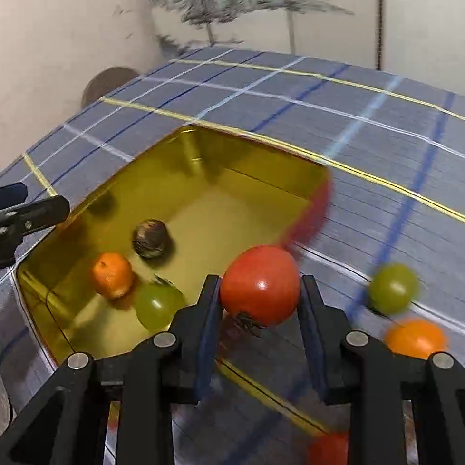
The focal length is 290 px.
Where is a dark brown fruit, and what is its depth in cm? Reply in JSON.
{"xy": [149, 237], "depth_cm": 23.3}
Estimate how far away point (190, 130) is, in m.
0.297
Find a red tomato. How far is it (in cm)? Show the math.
Location: (261, 285)
Opposite edges: (260, 245), (260, 327)
Apparent size = 327 - 245 = 82 px
Physical size: about 3.1 cm
Distance = focal length * physical size / apparent size = 290 * 3.1 / 82 = 11.0 cm
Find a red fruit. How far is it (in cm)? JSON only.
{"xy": [327, 455], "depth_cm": 10.7}
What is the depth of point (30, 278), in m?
0.197
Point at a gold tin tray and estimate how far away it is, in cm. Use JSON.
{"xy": [80, 220], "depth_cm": 23.6}
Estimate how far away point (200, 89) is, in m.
0.489
